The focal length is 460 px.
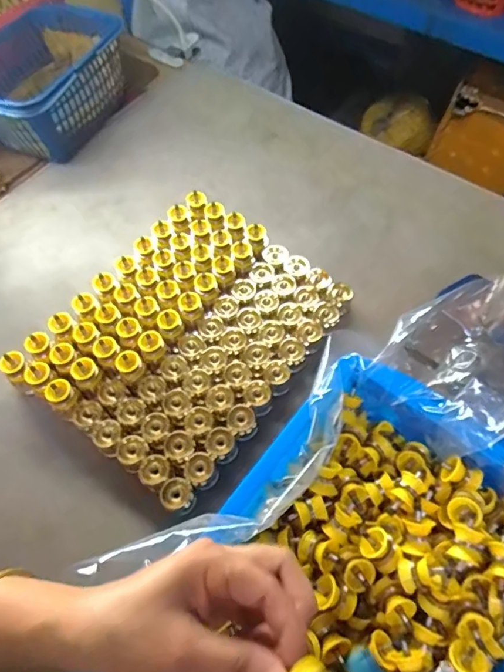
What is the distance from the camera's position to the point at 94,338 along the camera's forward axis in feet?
1.66

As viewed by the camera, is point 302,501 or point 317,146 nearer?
point 302,501

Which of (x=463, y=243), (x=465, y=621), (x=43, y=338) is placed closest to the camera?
(x=465, y=621)

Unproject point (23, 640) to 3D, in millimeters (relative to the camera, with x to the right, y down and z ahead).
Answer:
(-119, 159, 243)

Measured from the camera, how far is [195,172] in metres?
0.67

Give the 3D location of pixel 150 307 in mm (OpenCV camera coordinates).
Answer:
(-113, -32, 515)

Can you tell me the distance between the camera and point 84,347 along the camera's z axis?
50.8 centimetres

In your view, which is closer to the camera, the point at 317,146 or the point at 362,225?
the point at 362,225

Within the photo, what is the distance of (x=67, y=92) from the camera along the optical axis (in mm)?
621

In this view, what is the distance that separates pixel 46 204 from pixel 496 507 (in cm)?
66.1

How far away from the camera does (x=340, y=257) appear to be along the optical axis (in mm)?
599

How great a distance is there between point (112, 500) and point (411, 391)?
311mm

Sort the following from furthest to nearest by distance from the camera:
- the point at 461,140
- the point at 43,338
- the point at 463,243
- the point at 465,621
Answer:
the point at 461,140, the point at 463,243, the point at 43,338, the point at 465,621

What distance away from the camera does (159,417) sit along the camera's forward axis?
0.48 m

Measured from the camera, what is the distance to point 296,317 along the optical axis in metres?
0.53

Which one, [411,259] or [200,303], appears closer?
[200,303]

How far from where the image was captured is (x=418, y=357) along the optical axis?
387mm

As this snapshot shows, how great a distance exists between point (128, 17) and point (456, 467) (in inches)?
43.38

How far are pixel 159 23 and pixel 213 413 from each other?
956 mm

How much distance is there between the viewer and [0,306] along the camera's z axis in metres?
0.58

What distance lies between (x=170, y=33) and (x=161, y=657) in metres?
1.20

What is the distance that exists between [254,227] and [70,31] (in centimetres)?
49.1

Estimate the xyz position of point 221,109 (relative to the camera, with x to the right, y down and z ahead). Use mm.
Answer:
(-49, -371, 745)
